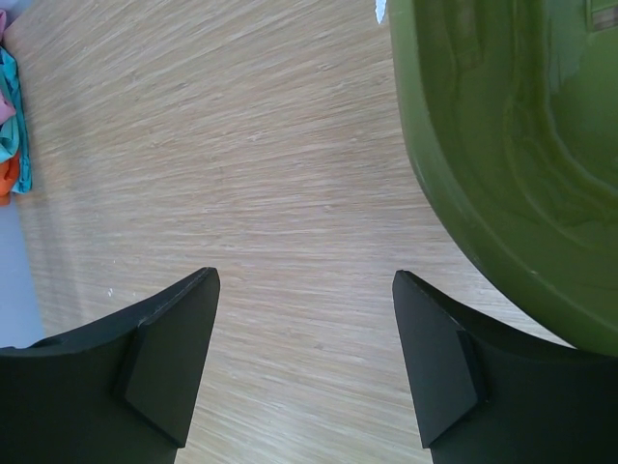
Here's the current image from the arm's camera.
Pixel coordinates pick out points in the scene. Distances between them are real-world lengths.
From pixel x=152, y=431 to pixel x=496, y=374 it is 3.1 inches.
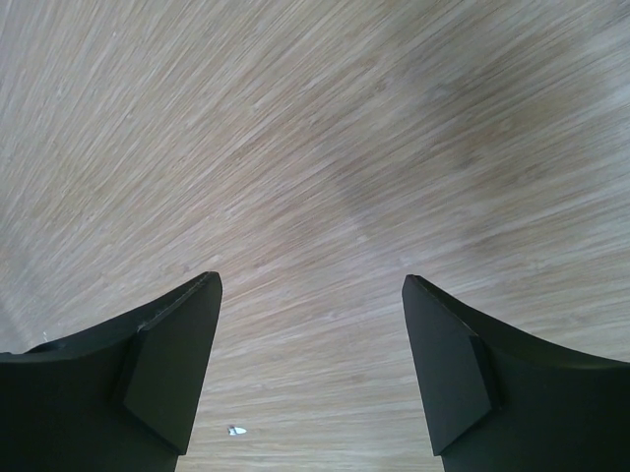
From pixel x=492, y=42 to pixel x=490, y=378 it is 5.5 inches.
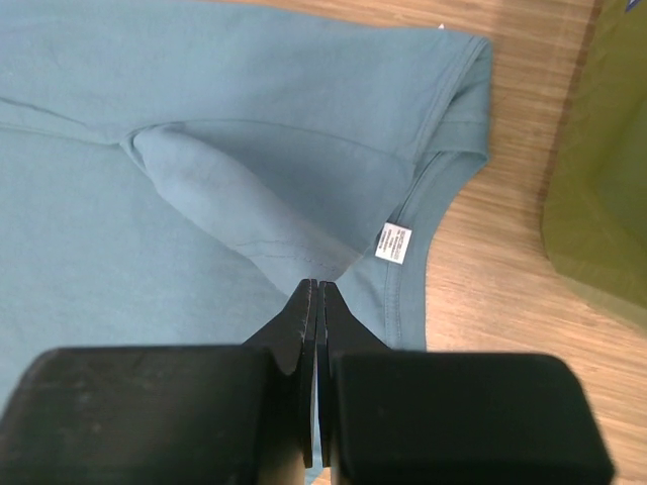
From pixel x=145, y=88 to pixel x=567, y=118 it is 12.2 inches.
